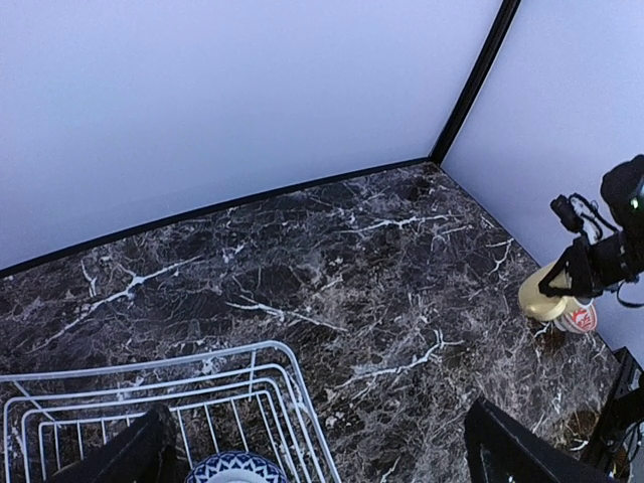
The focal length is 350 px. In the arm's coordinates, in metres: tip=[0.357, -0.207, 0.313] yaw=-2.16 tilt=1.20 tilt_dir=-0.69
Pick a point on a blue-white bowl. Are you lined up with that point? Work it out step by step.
Blue-white bowl: pixel (231, 467)
Spot straight below the gripper: below the image
Error right in the image: about -0.024 m
Error up in the image: about 0.011 m
Image right, in the arm's axes = (cos(yaw), sin(yaw)) = (cos(-2.16), sin(-2.16)) = (-0.556, -0.831)
Image up, in the arm's axes = (-sin(yaw), cos(yaw)) = (0.831, -0.556)
Move = error right * image right + error up * image up = -0.024 * (-0.556, -0.831) + 0.011 * (0.831, -0.556) = (0.022, 0.014) m
New position = tip + move = (0.357, -0.207) + (0.022, 0.014) = (0.379, -0.193) m
Length of the move = sqrt(0.022^2 + 0.014^2) = 0.026 m
Lined up (within 0.02 m)? 0.026 >= 0.02, so no
